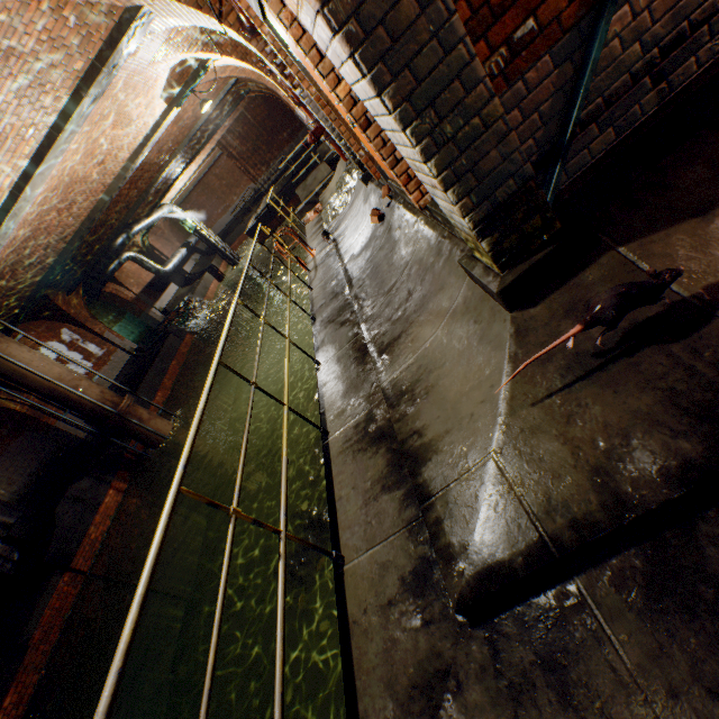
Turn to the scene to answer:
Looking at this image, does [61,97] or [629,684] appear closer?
[629,684]

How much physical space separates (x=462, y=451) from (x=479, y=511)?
0.39m

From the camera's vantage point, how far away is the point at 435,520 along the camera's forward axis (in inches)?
83.5

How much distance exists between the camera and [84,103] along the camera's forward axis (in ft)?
18.2

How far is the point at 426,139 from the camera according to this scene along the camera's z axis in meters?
1.76

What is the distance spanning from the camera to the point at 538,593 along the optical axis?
1674 mm

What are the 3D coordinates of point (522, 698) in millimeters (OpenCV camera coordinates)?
(683, 1415, 1502)

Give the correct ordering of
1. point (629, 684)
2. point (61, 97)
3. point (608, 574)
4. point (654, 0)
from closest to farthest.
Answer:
point (629, 684), point (608, 574), point (654, 0), point (61, 97)

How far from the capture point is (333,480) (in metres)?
3.14

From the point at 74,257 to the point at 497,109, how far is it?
17.8 meters

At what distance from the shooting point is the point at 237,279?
29828mm

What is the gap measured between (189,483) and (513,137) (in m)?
15.4

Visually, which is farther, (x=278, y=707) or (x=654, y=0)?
(x=654, y=0)

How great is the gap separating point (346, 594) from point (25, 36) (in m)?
6.90

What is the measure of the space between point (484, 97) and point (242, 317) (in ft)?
85.3

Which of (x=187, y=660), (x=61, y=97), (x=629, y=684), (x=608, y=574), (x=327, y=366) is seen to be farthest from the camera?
(x=187, y=660)

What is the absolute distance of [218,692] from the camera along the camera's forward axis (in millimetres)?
9031

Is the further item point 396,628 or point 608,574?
point 396,628

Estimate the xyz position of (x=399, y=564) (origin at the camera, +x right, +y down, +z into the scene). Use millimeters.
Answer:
(249, 1278, 2240)

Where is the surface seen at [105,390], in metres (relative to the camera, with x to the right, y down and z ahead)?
(-7.95, 0.97, 11.23)

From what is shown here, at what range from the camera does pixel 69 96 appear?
5.38m

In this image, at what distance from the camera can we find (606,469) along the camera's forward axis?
5.49 feet

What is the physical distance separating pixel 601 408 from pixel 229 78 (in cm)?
1618
